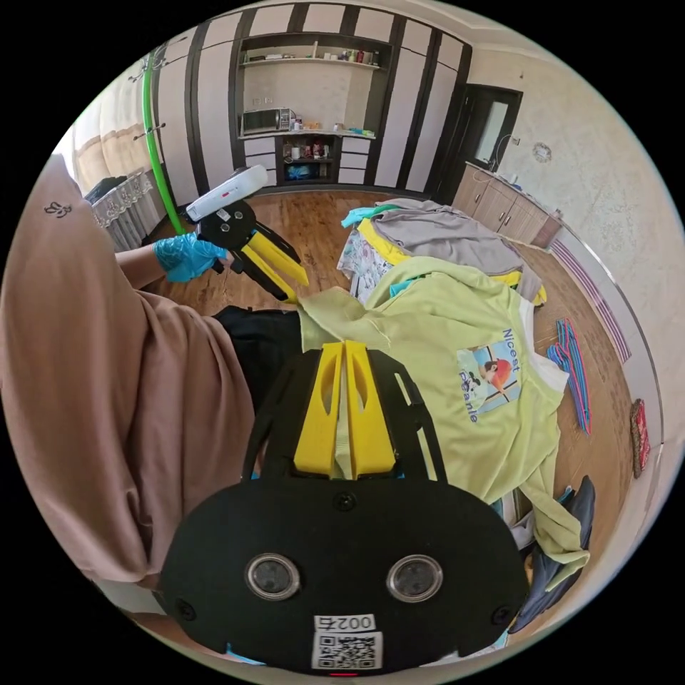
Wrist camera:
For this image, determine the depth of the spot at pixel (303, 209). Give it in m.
Approx. 2.023 m.
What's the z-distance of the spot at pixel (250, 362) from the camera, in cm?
Approx. 24.9 cm.
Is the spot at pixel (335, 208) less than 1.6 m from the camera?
No.
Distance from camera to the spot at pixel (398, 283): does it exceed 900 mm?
No.
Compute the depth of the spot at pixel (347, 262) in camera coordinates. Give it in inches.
Approx. 40.8 in.
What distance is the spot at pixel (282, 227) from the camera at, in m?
Approx. 1.772 m.
